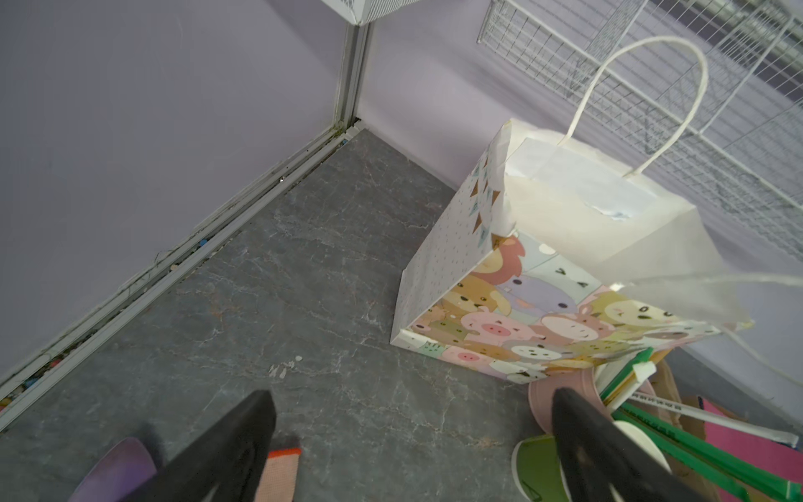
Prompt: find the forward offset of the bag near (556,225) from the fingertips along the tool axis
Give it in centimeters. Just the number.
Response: 23.5

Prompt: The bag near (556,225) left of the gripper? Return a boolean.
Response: False

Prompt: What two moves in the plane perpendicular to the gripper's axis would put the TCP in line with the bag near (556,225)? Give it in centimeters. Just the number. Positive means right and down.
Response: 17.2, 3.6

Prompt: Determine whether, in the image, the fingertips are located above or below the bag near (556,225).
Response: Below

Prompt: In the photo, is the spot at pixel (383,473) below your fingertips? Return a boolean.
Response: True

